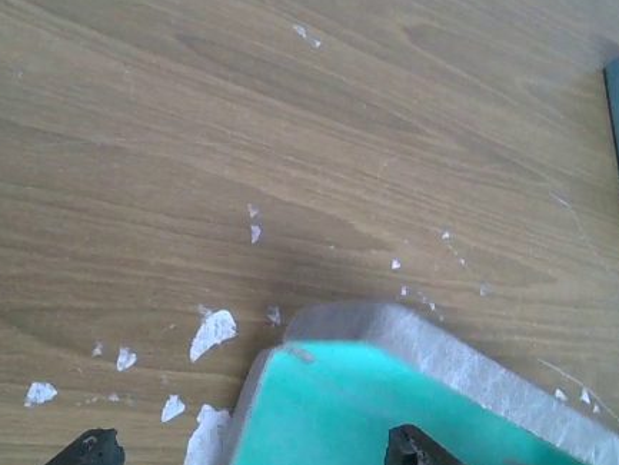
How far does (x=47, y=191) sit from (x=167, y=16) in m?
0.109

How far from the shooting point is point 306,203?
0.283 meters

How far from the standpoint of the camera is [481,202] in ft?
1.176

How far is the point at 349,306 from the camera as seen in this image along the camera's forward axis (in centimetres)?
19.7

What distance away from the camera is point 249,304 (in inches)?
9.82

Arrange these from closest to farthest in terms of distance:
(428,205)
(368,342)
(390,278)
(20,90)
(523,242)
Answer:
1. (368,342)
2. (20,90)
3. (390,278)
4. (428,205)
5. (523,242)

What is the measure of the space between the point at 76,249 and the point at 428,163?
211mm

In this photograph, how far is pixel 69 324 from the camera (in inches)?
8.04

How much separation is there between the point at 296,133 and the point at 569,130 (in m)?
0.245

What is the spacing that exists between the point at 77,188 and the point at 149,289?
0.051m

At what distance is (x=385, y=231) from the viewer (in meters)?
0.307

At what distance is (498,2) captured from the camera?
434 mm

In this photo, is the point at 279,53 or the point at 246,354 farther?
the point at 279,53

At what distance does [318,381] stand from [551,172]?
0.252m

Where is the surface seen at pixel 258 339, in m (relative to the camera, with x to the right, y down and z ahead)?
(-0.023, 0.048, 0.247)

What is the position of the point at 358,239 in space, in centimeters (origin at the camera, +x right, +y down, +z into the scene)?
(2.4, 0.4, 29.5)

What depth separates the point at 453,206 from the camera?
1.127 ft

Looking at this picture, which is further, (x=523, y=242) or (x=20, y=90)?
(x=523, y=242)

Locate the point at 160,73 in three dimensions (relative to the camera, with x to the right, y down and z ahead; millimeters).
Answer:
(-69, -73, 258)

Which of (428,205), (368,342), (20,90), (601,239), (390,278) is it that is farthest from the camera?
(601,239)

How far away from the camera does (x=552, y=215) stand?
0.395 m

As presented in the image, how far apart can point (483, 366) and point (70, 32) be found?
0.215 m

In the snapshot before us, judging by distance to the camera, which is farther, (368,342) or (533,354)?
(533,354)
